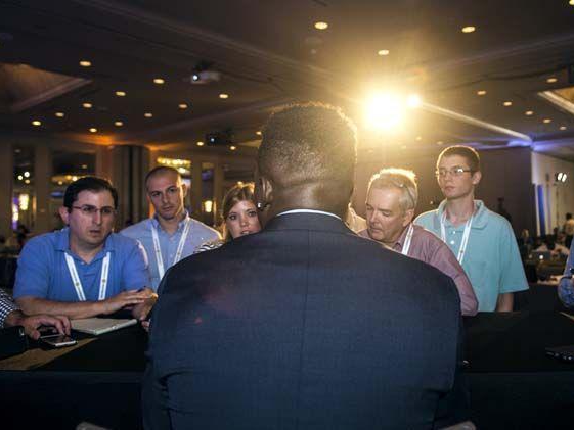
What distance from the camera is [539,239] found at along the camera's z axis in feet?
39.9

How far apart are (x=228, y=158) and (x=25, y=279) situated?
53.8 feet

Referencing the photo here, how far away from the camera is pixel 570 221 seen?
13.0 metres

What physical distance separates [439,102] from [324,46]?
13.6ft

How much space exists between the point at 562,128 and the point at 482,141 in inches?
92.1

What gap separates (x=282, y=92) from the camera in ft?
31.8

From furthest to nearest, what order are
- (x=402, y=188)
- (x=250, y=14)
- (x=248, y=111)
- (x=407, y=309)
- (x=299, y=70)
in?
(x=248, y=111) > (x=299, y=70) > (x=250, y=14) > (x=402, y=188) > (x=407, y=309)

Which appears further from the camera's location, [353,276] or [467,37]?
[467,37]

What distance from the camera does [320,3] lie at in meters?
5.98

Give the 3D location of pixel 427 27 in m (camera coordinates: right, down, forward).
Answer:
(1.88, -2.52, 6.74)

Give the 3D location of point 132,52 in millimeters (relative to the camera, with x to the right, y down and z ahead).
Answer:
(-2224, -2346, 7426)

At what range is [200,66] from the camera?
784cm

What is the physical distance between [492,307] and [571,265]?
502 millimetres

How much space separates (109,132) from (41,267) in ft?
39.9

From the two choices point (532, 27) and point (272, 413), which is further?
point (532, 27)

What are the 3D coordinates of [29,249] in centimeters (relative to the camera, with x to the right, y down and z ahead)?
(-134, 18, 271)

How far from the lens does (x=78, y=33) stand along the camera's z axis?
6.68 metres

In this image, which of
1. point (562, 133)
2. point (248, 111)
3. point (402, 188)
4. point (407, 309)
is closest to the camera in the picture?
point (407, 309)

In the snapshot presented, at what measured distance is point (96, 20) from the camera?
628 cm

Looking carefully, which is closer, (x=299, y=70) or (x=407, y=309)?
(x=407, y=309)

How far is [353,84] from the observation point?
30.4 ft

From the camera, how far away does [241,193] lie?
2.90 m

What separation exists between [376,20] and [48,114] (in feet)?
28.6
